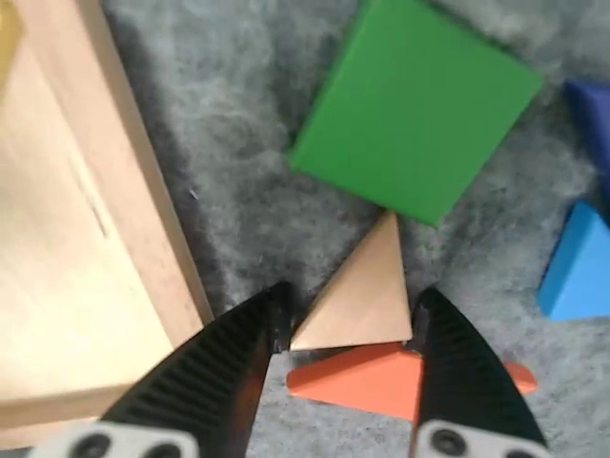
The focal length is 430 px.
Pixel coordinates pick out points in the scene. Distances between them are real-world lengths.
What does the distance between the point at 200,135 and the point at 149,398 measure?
0.173 ft

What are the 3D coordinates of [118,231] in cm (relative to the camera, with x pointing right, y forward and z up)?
(-4.1, 8.9, 0.0)

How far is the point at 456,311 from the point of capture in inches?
4.34

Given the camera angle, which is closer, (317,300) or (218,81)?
(218,81)

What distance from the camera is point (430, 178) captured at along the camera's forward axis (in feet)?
0.28

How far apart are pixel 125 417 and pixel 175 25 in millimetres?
71

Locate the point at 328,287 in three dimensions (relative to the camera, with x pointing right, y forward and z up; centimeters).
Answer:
(0.4, 11.0, -1.5)

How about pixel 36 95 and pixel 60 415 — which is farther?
pixel 60 415

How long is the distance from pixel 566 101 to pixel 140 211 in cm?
9.0

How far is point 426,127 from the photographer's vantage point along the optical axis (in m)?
0.08

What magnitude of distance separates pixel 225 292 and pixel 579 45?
0.10m

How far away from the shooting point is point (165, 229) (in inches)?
3.56

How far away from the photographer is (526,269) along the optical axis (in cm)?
11.4

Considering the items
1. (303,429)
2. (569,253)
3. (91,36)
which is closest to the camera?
(91,36)

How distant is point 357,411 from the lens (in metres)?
0.14

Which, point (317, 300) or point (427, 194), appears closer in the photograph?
point (427, 194)

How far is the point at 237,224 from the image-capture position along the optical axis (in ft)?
0.33

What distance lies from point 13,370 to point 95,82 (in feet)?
0.31

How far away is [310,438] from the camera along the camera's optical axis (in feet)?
0.50

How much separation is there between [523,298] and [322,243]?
0.198ft

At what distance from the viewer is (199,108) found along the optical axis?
0.09m

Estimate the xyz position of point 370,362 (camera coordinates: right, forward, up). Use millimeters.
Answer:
(15, 119, -37)

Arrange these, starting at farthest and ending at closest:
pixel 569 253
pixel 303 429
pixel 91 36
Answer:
1. pixel 303 429
2. pixel 569 253
3. pixel 91 36
